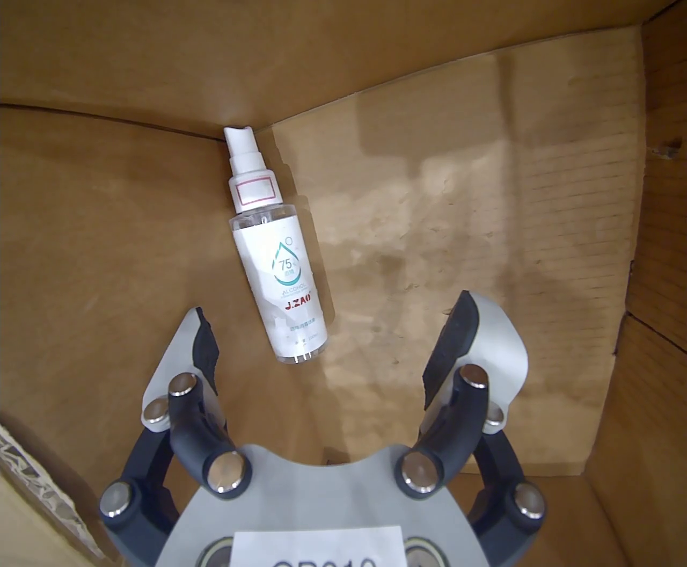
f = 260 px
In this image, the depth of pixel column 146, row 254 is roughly 11.5 cm.
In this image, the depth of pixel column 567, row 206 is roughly 12.9 cm.
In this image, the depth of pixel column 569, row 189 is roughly 12.6 cm.
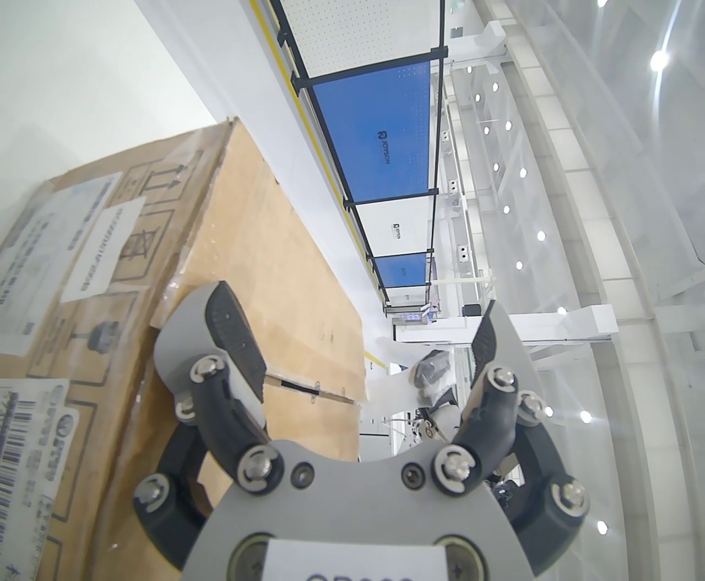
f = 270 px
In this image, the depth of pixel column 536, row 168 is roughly 505.4 cm.
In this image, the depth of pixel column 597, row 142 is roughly 398.0 cm.
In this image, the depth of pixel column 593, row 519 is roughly 383.9 cm.
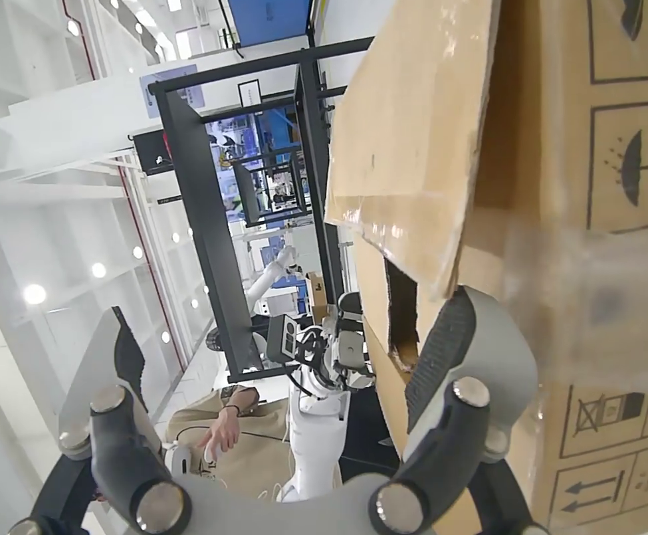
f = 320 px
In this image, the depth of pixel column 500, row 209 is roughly 11.4 cm.
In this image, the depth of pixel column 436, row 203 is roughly 10.4 cm.
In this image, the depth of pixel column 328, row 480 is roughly 60.6 cm.
